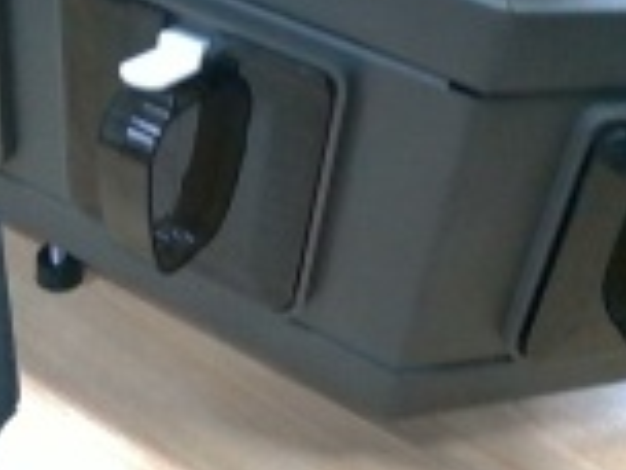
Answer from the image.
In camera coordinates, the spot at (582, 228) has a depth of 21.9 cm.
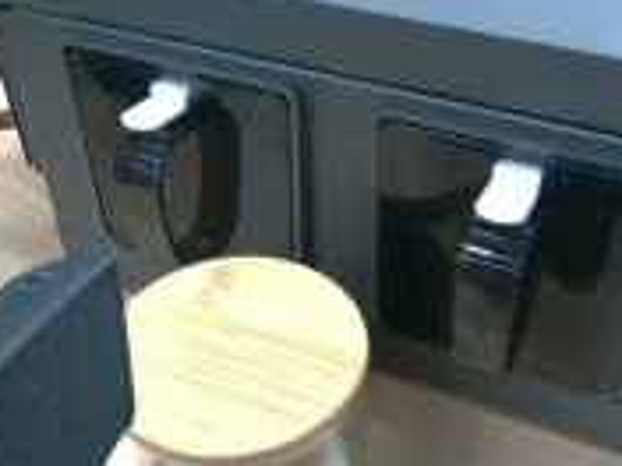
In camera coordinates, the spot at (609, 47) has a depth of 17.6 cm.
